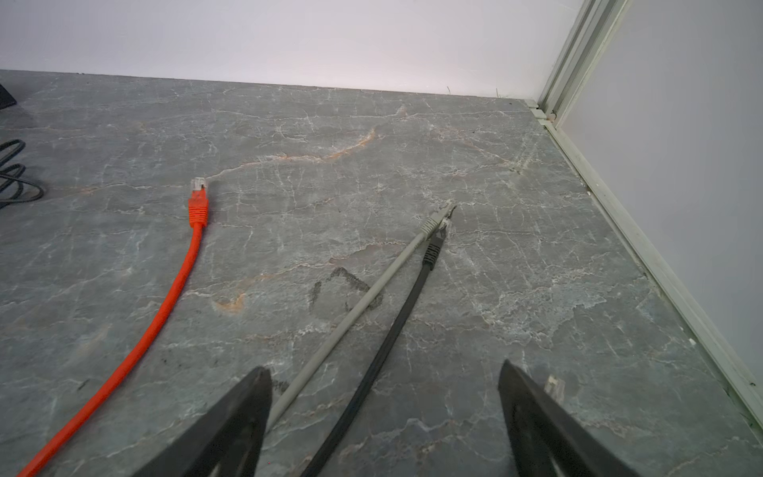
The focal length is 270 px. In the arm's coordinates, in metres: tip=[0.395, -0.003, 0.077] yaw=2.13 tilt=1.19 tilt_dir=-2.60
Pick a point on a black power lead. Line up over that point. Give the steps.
Black power lead: at (332, 441)
Where the gripper would land: (379, 416)
Error right in the image ≈ -0.023 m
Error up in the image ≈ -0.010 m
Image right, in the arm's axes = (cos(yaw), sin(yaw)) = (cos(2.13), sin(2.13)) = (-0.531, 0.848)
Image up, in the arm's axes = (-sin(yaw), cos(yaw)) = (-0.848, -0.531)
Move = error right × image right + error up × image up = -0.023 × (-0.531, 0.848) + (-0.010) × (-0.848, -0.531) = (0.021, -0.014) m
Goal = tip + move = (0.395, -0.003) + (0.021, -0.014) = (0.416, -0.017) m
Length of the move = √(0.021² + (-0.014)²) = 0.025 m
Lined up before moving (within 0.02 m)? 0.025 ≥ 0.02, so no
